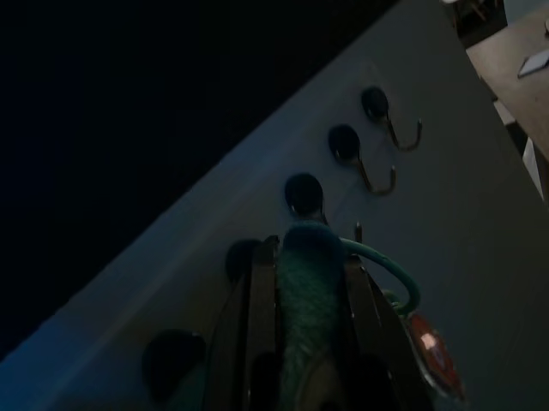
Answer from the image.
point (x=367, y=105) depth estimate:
0.215 m
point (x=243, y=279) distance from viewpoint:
0.088 m
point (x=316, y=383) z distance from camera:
0.068 m
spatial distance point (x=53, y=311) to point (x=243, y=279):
0.074 m
